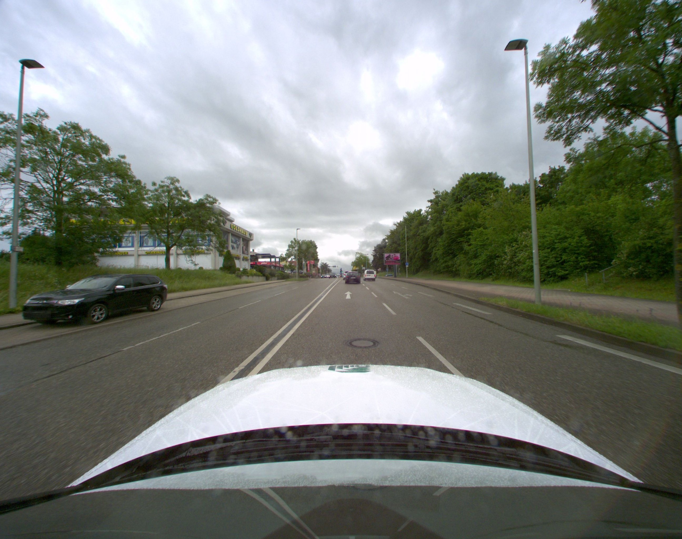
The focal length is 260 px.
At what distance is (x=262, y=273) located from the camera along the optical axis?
49858mm

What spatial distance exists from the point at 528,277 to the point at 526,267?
1.14m

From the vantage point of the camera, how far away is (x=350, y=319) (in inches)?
318

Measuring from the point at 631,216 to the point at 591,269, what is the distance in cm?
417

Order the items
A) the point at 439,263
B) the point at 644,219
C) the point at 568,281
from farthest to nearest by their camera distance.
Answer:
the point at 439,263
the point at 568,281
the point at 644,219

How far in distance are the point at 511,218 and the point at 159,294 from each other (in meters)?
26.6

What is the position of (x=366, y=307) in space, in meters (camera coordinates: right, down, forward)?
(0.88, 1.61, 10.59)

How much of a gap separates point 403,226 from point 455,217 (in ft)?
85.3

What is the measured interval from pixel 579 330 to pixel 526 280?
677 inches

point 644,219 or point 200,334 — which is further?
point 644,219

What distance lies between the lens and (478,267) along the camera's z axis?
28064mm

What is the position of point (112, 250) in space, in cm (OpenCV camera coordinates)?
(-1787, -131, 1951)

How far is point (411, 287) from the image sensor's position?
22.1m

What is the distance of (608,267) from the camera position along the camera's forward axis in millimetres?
13910

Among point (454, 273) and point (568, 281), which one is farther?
point (454, 273)

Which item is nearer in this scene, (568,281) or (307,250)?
(568,281)

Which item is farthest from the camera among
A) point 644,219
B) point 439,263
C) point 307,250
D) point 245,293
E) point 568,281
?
point 307,250

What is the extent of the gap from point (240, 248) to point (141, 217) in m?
28.1

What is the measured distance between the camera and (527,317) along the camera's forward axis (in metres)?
8.12

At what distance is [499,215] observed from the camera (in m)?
23.9

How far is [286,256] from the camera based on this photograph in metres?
53.8

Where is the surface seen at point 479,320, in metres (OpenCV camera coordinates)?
(4.07, 1.58, 7.75)

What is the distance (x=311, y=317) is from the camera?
837cm
